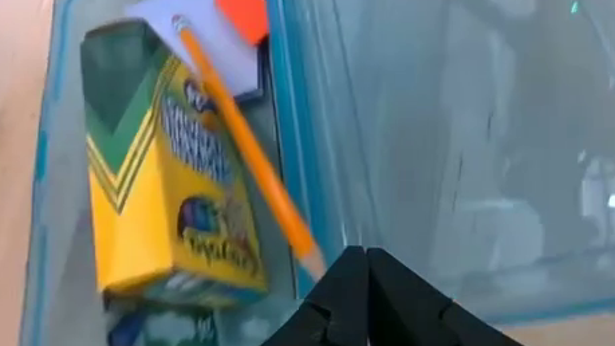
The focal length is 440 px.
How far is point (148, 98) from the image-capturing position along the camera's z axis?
155 mm

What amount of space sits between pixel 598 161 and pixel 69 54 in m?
0.304

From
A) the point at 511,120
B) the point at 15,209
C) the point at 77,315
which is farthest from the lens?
the point at 15,209

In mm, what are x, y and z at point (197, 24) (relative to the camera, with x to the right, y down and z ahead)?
(-60, -81, 247)

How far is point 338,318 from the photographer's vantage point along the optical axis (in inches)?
2.68

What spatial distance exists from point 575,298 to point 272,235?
4.88 inches

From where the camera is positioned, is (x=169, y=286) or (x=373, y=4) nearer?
(x=169, y=286)

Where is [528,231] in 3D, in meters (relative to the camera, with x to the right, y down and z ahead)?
(0.088, 0.023, 0.168)

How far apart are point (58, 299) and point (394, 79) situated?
0.202 meters

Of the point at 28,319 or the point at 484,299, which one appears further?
the point at 28,319

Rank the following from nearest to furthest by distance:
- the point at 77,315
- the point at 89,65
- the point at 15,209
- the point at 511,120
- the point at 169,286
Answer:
the point at 169,286
the point at 89,65
the point at 511,120
the point at 77,315
the point at 15,209

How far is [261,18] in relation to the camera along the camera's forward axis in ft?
0.760

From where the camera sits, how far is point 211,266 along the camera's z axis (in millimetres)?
149

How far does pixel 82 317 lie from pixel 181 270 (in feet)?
0.399

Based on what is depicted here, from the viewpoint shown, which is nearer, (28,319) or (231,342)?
(231,342)

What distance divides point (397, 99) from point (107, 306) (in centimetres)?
14.6

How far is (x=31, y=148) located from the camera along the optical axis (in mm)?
271

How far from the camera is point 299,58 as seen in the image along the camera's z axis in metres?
0.219

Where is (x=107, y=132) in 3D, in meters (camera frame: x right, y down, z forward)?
(-0.067, -0.014, 0.150)

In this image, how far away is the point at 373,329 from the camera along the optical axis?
86 mm

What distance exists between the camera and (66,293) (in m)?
0.227

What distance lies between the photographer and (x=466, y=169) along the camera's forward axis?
0.603ft

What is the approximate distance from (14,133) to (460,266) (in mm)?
274
